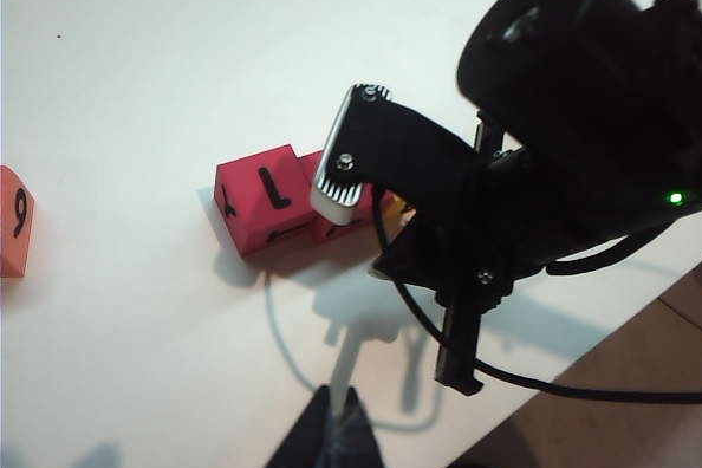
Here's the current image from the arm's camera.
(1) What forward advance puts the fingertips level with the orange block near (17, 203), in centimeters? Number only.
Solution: 20.5
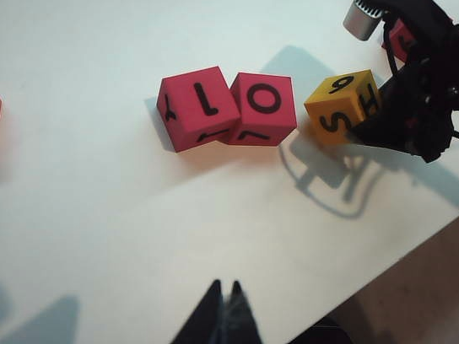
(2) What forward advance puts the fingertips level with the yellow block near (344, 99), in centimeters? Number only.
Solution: 23.9
